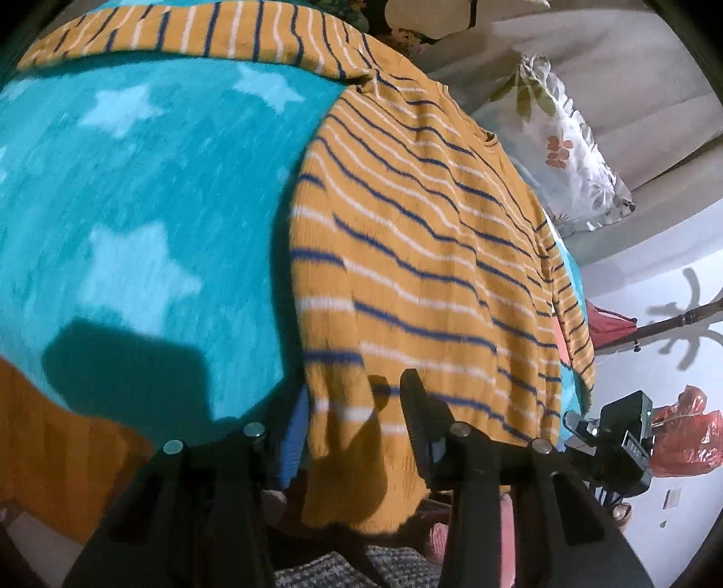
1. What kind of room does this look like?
A bedroom.
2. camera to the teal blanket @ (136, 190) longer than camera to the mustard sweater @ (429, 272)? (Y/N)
N
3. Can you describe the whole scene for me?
A mustard long-sleeved top with navy and white stripes is spread over a teal bed cover with pale stars, and its lower part hangs over the edge. A white pillow with a leaf and flower print lies behind it, near a beige curtain. Black gripper parts show at the bottom, and a red plastic bag is visible on the right.
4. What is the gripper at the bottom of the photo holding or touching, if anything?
The gripper's fingers are close to the hanging lower part of the striped top, but it isn't clear whether they are touching it.
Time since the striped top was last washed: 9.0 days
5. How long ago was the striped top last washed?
9.0 days ago.
